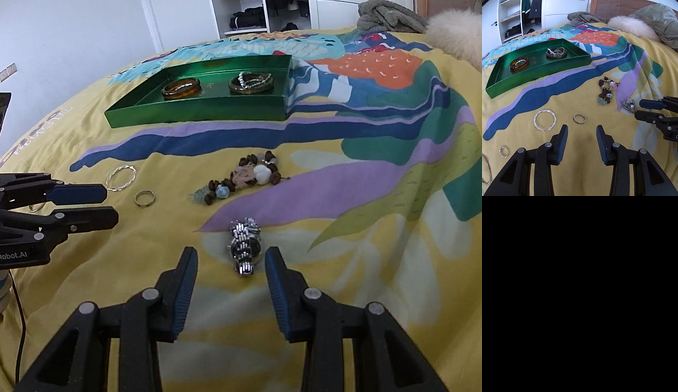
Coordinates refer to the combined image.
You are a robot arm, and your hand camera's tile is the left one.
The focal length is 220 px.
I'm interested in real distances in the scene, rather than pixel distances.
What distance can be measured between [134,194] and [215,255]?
0.12 m

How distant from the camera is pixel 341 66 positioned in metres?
0.33

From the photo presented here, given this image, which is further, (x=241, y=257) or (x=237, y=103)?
(x=237, y=103)

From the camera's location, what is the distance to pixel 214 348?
99mm

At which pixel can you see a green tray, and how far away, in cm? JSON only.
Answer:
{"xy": [199, 110], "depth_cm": 26.7}

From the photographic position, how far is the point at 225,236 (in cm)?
15.2

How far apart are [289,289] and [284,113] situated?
0.21 m

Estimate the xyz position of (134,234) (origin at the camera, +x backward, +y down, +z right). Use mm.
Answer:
(-167, 33, -88)

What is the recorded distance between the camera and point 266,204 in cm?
16.2

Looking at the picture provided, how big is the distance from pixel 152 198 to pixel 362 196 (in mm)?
181

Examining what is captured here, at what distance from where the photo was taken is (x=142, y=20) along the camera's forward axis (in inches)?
68.75

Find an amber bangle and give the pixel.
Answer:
(182, 89)

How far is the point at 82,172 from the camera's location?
9.92 inches

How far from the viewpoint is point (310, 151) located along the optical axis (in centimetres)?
19.1

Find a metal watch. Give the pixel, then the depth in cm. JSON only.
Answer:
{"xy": [244, 248], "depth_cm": 13.3}

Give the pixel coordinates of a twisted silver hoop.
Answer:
(121,177)

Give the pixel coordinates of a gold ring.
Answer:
(145, 198)

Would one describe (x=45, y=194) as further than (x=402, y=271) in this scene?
Yes

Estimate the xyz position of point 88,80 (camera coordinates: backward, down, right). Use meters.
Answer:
(-1.482, -1.087, -1.423)

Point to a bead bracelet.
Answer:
[242,179]

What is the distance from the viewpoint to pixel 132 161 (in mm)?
240

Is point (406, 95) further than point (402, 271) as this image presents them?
Yes

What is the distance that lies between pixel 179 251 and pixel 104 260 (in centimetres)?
7.3
